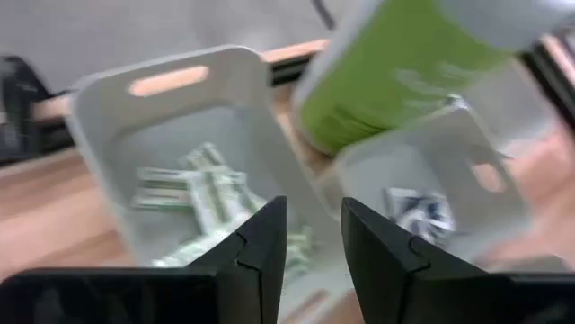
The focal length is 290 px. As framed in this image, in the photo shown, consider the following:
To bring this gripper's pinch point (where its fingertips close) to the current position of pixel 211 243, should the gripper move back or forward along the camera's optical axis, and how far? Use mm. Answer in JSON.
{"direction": "forward", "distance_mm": 114}

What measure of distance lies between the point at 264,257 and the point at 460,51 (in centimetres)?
16.9

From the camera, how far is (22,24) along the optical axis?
1.051m

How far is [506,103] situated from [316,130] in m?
0.294

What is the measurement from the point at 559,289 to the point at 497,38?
6.50 inches

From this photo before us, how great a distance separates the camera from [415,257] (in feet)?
0.207

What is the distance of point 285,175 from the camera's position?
10.37 inches

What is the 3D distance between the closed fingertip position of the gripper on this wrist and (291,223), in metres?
0.166

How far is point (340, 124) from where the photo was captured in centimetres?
25.9

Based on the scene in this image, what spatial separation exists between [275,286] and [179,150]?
0.681ft

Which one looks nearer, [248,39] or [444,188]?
[444,188]

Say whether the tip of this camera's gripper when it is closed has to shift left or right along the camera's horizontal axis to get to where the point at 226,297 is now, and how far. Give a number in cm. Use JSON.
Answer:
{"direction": "left", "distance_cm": 1.8}

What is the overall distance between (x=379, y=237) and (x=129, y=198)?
216 mm

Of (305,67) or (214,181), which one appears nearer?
(214,181)

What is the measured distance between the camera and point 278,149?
10.12 inches

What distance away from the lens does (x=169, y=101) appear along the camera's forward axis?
0.778 ft

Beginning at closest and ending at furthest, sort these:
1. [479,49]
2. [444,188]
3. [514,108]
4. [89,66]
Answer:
[479,49] < [444,188] < [514,108] < [89,66]

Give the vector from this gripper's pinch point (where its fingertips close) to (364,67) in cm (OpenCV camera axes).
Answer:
(4.3, -8.8, 9.8)

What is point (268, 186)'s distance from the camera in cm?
27.7

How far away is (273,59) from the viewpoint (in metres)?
0.316

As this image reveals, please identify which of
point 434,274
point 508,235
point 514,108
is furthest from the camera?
point 514,108

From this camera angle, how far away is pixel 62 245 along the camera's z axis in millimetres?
208

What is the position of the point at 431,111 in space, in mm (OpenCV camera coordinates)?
(117, -43, 238)

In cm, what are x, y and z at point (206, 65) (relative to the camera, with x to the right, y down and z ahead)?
(-6.4, -7.5, 22.1)

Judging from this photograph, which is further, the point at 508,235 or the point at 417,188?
the point at 417,188

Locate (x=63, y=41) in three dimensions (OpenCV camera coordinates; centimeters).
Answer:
(-85.1, -46.0, 108.3)

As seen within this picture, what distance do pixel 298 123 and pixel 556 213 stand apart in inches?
16.77
